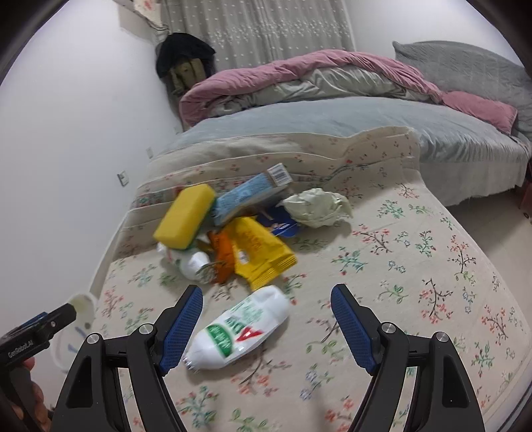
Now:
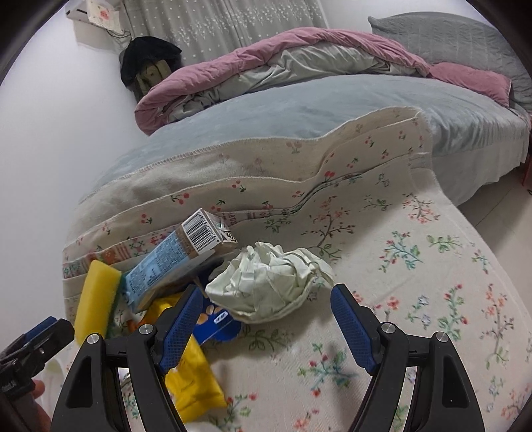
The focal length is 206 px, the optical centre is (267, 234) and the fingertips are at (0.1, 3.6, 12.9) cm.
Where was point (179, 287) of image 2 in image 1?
[254, 211]
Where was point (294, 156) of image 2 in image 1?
[332, 146]
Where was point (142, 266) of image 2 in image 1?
[235, 191]
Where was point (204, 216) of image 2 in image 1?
[283, 167]
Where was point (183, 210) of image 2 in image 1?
[262, 167]
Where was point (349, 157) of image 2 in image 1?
[361, 152]
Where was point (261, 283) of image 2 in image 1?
[318, 196]
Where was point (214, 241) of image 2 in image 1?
[288, 180]
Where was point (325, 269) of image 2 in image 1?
[346, 203]
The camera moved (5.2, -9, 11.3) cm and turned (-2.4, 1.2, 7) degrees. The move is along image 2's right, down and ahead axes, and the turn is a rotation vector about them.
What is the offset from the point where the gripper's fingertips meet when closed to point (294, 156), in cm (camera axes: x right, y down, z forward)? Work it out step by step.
Match in image 1: (332, 146)
Lens distortion: too large to triangulate
Depth by eye ≈ 16.2 cm
Right of the camera ≈ 2.3 cm
Down from the camera ≈ -6.5 cm
Offset = (right, down, depth) - fingertips = (2.3, -6.5, 16.2) - (0.1, 3.6, 12.9) = (2.2, -10.1, 3.3) cm
If I closed now, would that point be between the fingertips? no
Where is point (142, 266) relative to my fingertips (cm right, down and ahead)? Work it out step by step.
Match in image 1: (235, 191)
Lens distortion: too large to triangulate
Depth by eye ≈ 15.0 cm
Right of the camera ≈ -10.5 cm
Down from the camera ≈ 2.7 cm
Offset = (right, down, depth) - fingertips = (-10.5, 2.7, 15.0) - (0.1, 3.6, 12.9) = (-10.6, -0.9, 2.1) cm
If I closed now, would that point be between the fingertips? no
